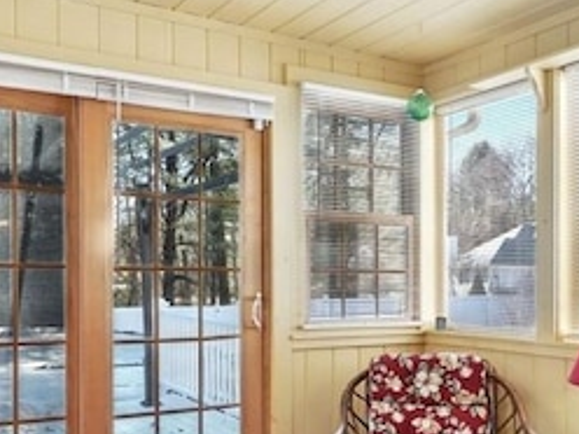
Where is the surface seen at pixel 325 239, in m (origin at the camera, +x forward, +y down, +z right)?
(3.86, 0.13, 0.19)

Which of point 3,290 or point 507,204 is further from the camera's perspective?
point 507,204

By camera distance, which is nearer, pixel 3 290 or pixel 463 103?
pixel 3 290

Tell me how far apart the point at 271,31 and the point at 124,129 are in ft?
3.13

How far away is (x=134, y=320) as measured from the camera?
10.7 ft

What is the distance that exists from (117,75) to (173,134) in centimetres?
38

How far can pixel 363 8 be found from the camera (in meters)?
3.46

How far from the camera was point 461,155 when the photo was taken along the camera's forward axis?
4.02m

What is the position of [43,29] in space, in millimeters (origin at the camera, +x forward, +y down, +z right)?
(3144, -797, -1063)

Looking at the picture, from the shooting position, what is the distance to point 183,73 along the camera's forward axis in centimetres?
346

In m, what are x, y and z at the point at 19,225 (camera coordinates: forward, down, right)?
(3.05, 0.04, -1.16)

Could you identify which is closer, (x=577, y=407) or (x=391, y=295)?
(x=577, y=407)

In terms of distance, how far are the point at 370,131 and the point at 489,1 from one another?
98 cm

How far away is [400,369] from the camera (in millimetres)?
3417

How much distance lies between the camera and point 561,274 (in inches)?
133

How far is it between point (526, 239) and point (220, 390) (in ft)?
5.60

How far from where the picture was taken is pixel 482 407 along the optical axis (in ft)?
10.8

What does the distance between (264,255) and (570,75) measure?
1683mm

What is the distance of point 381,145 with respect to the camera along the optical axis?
13.5 feet

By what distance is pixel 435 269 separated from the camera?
4091mm

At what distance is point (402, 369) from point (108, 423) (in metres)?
1.42
